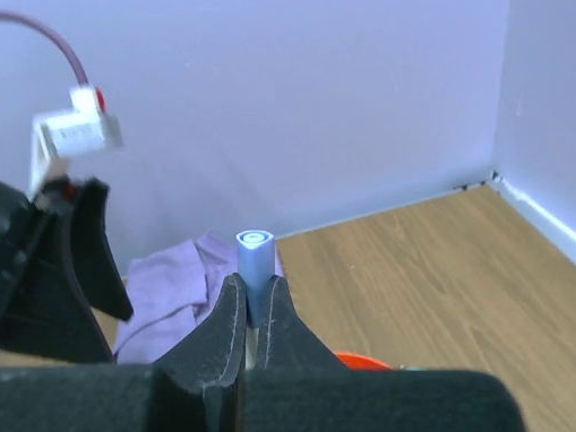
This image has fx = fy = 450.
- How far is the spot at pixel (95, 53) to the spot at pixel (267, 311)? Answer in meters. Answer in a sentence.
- It's about 0.505 metres.
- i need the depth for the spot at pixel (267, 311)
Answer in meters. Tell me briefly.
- Somewhere near 0.110 metres.
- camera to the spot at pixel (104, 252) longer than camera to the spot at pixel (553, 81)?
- no
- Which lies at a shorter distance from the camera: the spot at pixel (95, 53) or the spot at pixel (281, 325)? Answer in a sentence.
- The spot at pixel (281, 325) is in front.
